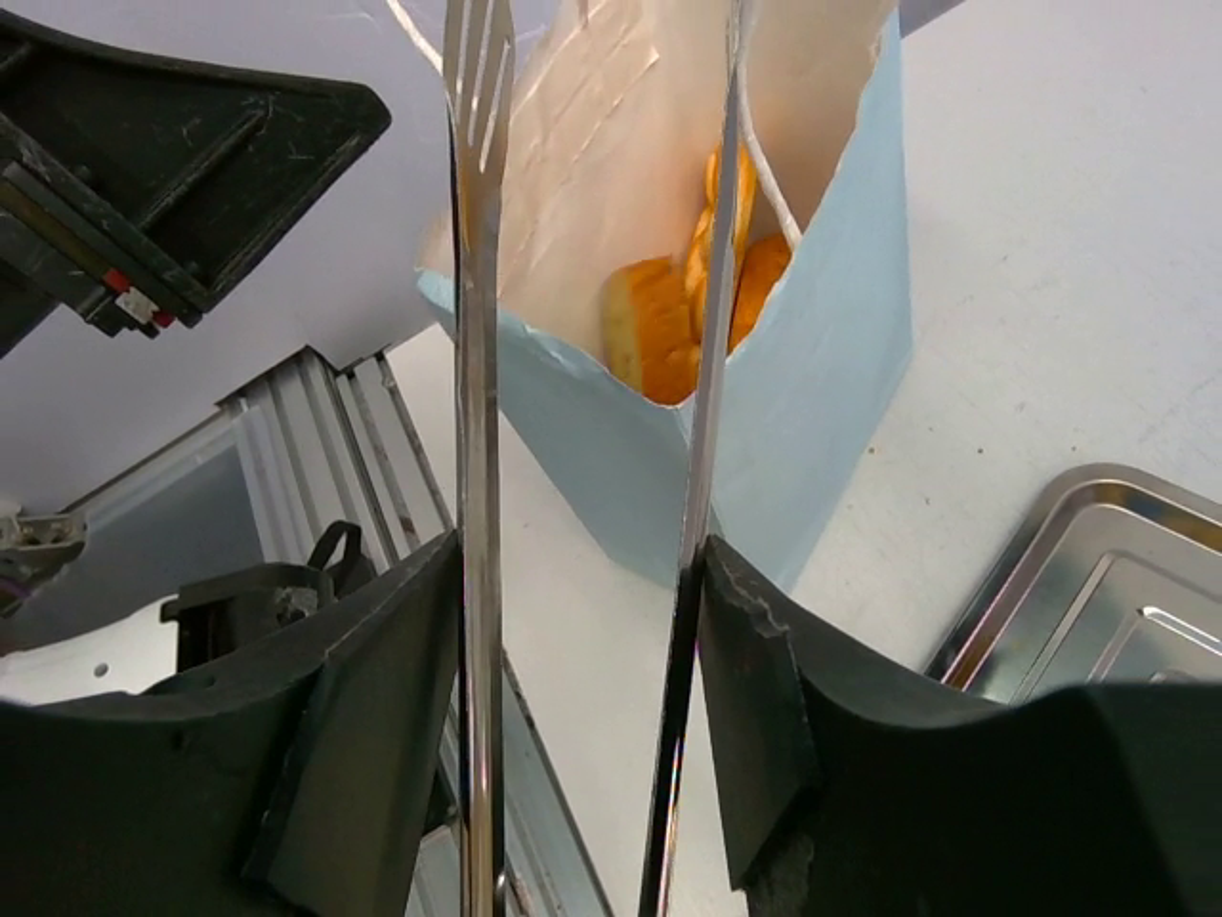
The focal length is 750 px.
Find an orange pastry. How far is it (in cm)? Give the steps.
Position in the image: (652, 352)
Edges: (603, 335), (691, 329)
Apparent span = sqrt((691 - 603)**2 + (335 - 329)**2) = 88 px
True span ~ 4.6 cm
Depth = focal length * true span / apparent span = 750 * 4.6 / 88 = 39.2 cm
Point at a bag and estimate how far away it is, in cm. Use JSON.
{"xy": [621, 86], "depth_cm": 33.3}
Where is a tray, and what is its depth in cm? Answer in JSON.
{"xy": [1104, 587], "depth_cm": 38.3}
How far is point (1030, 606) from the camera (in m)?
0.390
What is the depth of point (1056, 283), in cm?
46.8
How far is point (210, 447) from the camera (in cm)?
63.3
